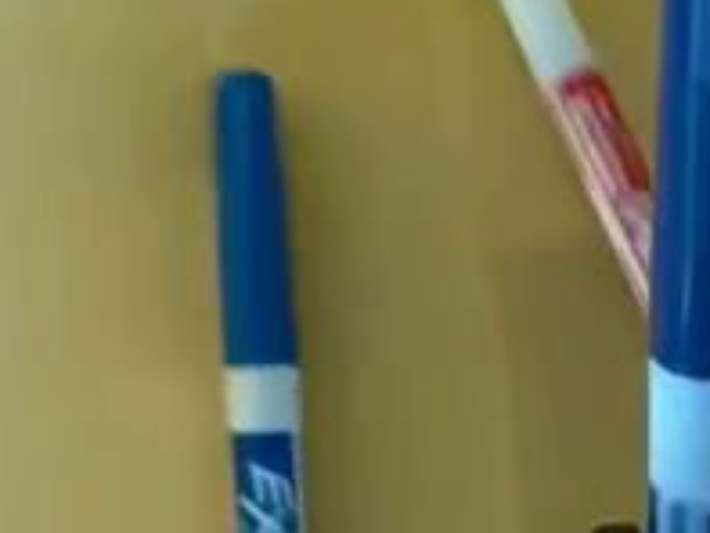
Let me know whether pixel (459, 66) is farther from the camera than 0.1 m. Return a boolean.
=> True
Could you tell me how far apart pixel (437, 459) and the red marker @ (592, 127) really are in meters? Roughly is fine.
=> 0.06 m.
Distance of the red marker @ (592, 127) from the lens in meters? Roughly is fine.
=> 0.18 m.
Find the distance between pixel (466, 433) and the camera. Give it in meters. Roughly is fine.
=> 0.19 m.
Along the viewing direction, how far away is the blue marker @ (257, 451) in meters? Roughly is fine.
=> 0.18 m.
Does pixel (254, 77) lie beyond 0.1 m of the camera? Return a boolean.
=> True
Pixel (373, 491) and the blue marker @ (257, 451): distance in meters? Roughly is fine.
=> 0.02 m.
